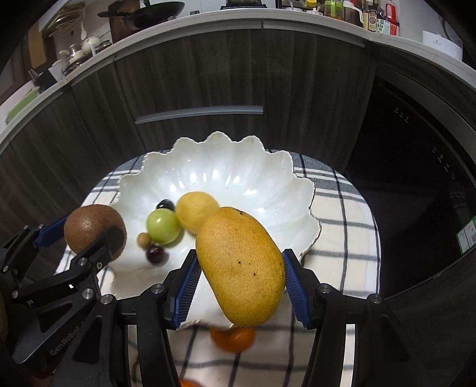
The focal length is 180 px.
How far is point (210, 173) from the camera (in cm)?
30.7
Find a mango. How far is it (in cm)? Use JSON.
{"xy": [241, 268], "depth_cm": 9.4}
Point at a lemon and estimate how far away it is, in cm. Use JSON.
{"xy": [196, 211], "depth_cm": 21.8}
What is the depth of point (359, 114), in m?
0.559
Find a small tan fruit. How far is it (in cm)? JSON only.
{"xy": [143, 239], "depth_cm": 22.5}
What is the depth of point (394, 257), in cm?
44.2
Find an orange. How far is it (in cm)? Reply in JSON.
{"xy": [233, 339], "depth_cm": 14.6}
